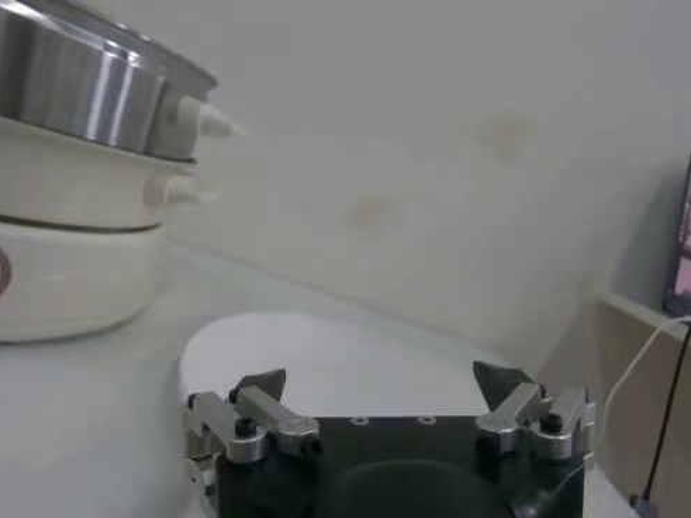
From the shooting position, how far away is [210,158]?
69.7cm

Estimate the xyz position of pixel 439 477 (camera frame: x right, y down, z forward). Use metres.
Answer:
(0.027, 0.062, 0.129)

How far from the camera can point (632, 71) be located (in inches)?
27.45

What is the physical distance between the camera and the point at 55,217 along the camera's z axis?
307 millimetres

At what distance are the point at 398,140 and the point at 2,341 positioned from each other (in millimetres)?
550

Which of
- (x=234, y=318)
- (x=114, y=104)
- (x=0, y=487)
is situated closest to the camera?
(x=0, y=487)

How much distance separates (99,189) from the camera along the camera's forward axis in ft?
1.05

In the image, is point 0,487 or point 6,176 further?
point 6,176

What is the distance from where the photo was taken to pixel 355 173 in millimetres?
707

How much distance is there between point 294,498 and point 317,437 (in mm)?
26

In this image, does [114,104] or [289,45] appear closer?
[114,104]

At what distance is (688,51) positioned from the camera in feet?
2.28

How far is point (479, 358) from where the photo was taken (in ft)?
2.27

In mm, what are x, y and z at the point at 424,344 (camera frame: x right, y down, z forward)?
(114, 122, 662)

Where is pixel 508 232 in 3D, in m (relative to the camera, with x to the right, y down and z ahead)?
(0.261, -0.041, 0.731)

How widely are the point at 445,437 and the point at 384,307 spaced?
23.08 inches

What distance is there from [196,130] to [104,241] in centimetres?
10.6

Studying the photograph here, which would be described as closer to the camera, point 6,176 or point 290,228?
point 6,176

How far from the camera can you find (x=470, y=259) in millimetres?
736

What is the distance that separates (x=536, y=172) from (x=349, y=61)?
0.33m

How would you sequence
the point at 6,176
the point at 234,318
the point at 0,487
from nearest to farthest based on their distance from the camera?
1. the point at 0,487
2. the point at 6,176
3. the point at 234,318

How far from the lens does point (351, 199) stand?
71.3 cm

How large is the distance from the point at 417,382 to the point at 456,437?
324 mm
